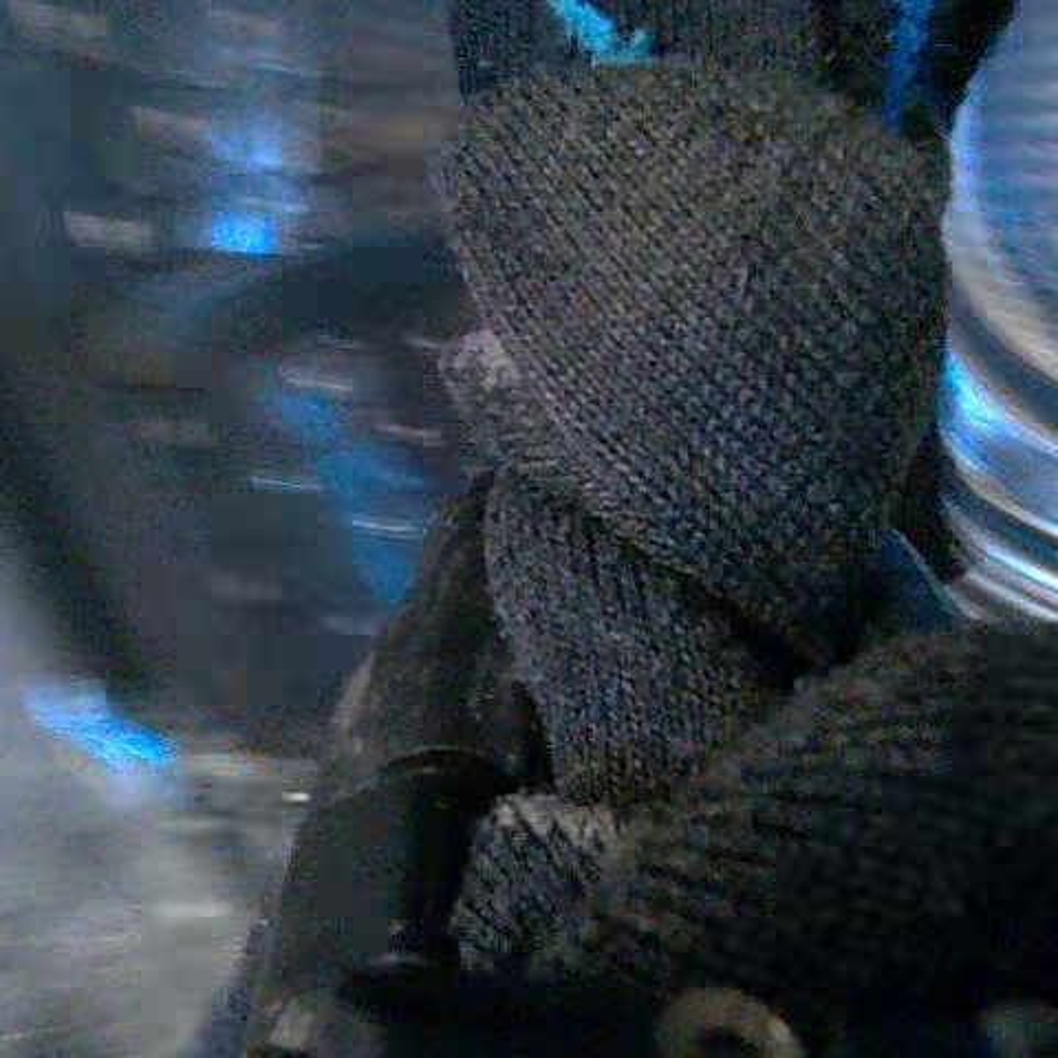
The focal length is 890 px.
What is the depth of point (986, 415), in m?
0.483
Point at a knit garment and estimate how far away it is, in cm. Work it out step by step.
Pixel: (642, 673)
Endpoints: (486, 542), (704, 760)
Size in the image = sqrt((704 - 486)**2 + (760 - 542)**2) = 308 px
Real size ~ 2.1 cm
Distance = focal length * real size / size in the image = 890 * 2.1 / 308 = 6.1 cm
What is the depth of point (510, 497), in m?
0.063
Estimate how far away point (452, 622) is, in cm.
6.5
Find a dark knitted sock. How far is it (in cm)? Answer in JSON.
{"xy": [942, 759], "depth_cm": 5.3}
